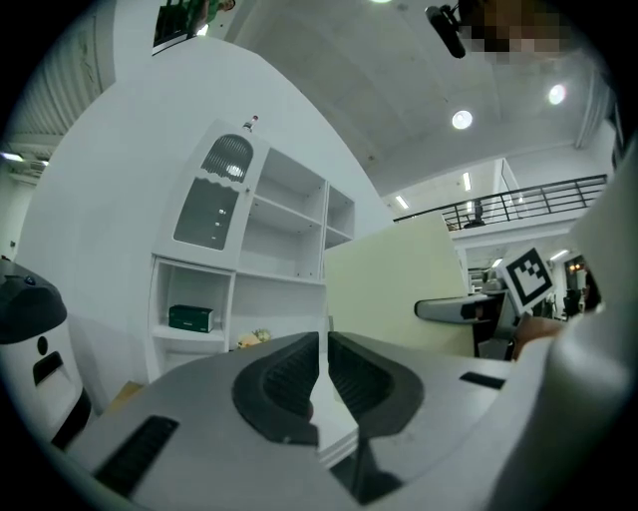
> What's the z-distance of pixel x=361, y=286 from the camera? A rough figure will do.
~24cm
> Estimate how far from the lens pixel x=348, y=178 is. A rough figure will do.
~151cm
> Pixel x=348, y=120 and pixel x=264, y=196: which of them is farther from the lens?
pixel x=348, y=120
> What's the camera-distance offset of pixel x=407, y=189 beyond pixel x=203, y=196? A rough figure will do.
~449cm
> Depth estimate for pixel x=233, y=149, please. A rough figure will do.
~53cm
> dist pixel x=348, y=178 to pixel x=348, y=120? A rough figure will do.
~379cm
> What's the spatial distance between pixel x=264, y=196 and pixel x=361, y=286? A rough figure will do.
~86cm
